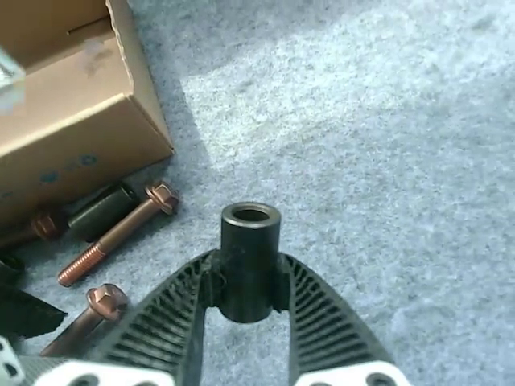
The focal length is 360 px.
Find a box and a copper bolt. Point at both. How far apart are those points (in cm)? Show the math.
Box: pixel (88, 126), depth ≈ 17.2 cm
Copper bolt: pixel (163, 199), depth ≈ 18.7 cm
Difference in the image plane ≈ 4.6 cm
Depth difference = 18.7 − 17.2 = 1.5 cm
Straight-line distance = √(difference in the image plane² + depth difference²) = √(4.6² + 1.5²) = 4.8 cm
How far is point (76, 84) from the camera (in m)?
0.25
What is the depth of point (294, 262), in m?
0.12
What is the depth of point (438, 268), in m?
0.16
